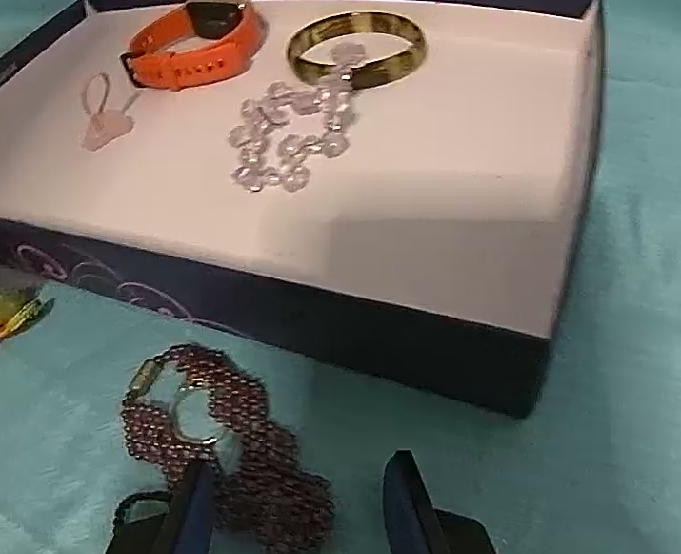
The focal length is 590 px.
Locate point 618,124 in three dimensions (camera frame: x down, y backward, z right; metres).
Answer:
(-0.059, -0.200, 0.106)

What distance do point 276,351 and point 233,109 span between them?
0.410 feet

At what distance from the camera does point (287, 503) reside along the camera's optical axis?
12.3 centimetres

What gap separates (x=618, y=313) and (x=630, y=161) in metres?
0.069

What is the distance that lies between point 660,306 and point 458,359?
0.069m

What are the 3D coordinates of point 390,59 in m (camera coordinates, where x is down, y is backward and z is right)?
(-0.088, -0.225, 0.021)

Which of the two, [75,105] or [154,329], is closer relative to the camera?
[154,329]

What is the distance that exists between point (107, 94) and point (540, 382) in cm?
24.6

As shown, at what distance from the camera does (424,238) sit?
0.564 feet

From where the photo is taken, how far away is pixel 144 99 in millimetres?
256

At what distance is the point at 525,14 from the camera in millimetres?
232

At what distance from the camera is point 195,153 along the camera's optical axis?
21.8 cm

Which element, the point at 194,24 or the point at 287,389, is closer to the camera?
the point at 287,389

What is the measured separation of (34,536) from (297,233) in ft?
0.384

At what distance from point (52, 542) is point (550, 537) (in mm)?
119

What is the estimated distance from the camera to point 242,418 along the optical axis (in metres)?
0.141

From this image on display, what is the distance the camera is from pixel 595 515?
4.42 inches

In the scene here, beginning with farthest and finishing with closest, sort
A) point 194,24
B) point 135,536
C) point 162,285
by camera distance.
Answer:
point 194,24, point 162,285, point 135,536

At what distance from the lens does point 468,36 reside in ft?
0.808

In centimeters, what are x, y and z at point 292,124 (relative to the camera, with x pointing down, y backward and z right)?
(-5.9, -22.0, -1.8)

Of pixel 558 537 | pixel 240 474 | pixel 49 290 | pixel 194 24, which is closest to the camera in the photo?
pixel 558 537

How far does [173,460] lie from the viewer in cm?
13.6

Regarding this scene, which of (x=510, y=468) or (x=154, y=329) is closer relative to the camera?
(x=510, y=468)
